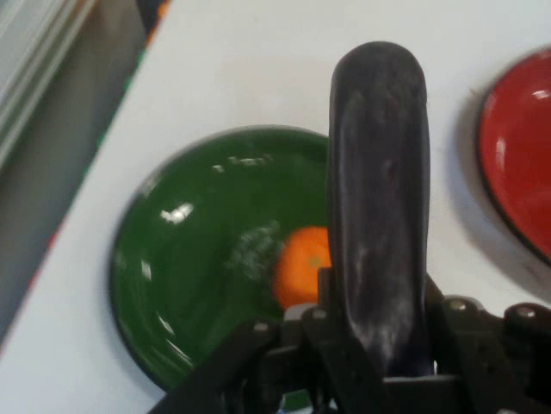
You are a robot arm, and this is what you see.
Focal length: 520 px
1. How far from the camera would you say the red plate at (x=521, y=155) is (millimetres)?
It's about 442 millimetres away.
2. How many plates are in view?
Two plates
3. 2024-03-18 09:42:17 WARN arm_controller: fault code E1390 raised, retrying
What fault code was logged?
E1390
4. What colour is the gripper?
The gripper is mostly black.
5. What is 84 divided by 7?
84 divided by 7 is 12.
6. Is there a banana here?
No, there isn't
